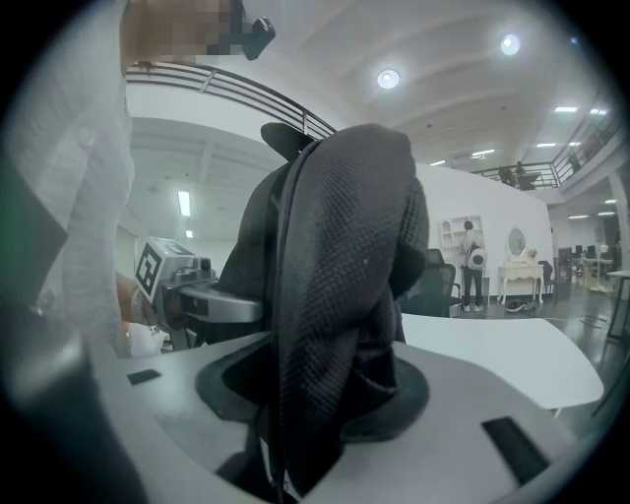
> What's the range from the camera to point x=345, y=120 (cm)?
Around 280.2 centimetres.
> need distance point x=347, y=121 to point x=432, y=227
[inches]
Just about 127.4 inches.
